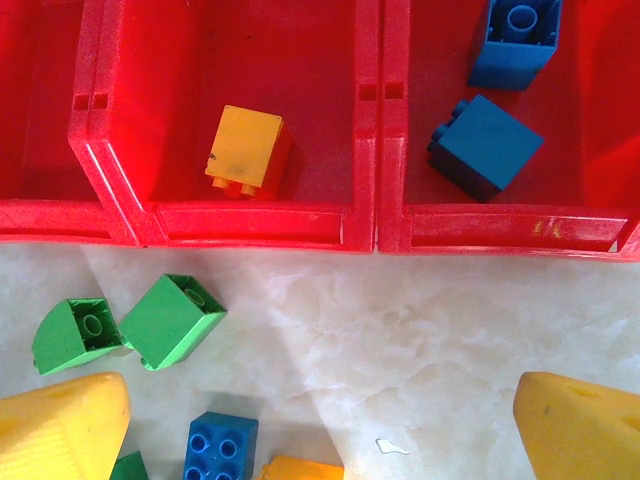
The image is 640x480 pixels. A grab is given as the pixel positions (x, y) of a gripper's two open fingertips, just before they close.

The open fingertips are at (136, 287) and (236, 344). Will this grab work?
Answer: Yes

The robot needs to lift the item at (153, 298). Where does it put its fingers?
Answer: [[143, 285], [222, 354]]

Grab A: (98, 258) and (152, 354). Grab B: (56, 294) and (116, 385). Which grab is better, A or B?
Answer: B

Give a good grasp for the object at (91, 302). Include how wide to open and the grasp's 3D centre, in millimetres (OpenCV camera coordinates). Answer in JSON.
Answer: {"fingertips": [[80, 282], [89, 384]], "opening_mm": 60, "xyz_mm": [-139, 52, 230]}

